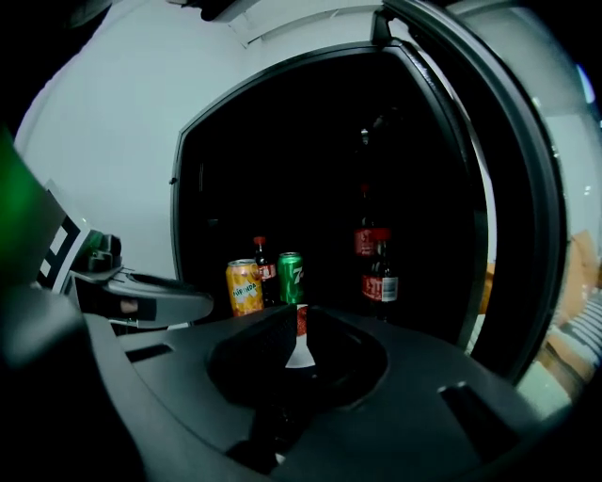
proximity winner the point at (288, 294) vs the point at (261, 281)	the point at (261, 281)
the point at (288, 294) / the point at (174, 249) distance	23.6 cm
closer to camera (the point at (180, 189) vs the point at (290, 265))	the point at (180, 189)
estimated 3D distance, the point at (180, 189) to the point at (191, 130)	10.0 cm
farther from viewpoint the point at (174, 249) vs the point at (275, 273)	the point at (275, 273)
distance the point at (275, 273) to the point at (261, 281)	5.2 cm
